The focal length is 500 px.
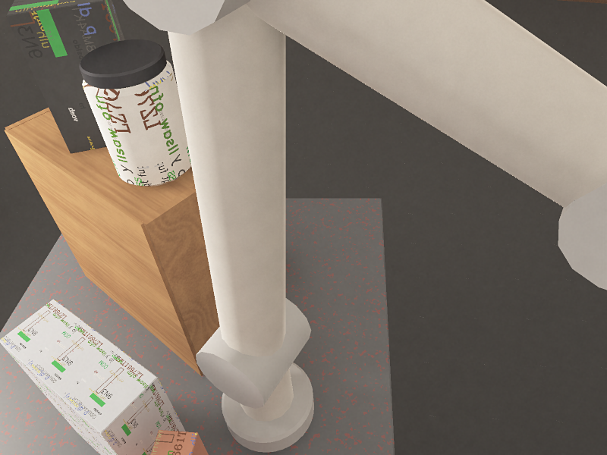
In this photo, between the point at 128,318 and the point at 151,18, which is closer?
the point at 151,18

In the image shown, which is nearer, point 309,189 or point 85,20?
point 85,20

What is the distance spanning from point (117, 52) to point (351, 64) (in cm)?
31.9

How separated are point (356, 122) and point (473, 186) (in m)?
0.681

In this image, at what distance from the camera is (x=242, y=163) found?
12.71 inches

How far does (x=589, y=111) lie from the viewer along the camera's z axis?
0.856ft

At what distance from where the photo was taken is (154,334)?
0.750 meters

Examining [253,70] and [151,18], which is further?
[253,70]

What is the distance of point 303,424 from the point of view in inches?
23.89

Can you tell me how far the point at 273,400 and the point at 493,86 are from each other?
444 mm

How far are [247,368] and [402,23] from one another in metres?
0.365

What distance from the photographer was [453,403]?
52.72 inches

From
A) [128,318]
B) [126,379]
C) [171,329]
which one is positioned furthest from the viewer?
[128,318]

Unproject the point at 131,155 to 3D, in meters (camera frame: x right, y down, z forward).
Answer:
(-0.176, -0.073, 0.509)

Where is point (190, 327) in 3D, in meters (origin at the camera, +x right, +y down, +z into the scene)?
(-0.142, 0.125, 0.622)

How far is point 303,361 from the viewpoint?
703 millimetres

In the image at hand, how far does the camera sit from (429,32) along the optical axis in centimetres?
24.1

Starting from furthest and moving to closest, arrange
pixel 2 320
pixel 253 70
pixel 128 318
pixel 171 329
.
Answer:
pixel 2 320
pixel 128 318
pixel 171 329
pixel 253 70

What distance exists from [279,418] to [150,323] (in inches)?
9.58

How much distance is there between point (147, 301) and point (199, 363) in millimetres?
159

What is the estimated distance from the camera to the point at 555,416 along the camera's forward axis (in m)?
1.295

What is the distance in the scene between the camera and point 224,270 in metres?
0.410

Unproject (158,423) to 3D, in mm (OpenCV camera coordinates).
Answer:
(-143, 193, 489)
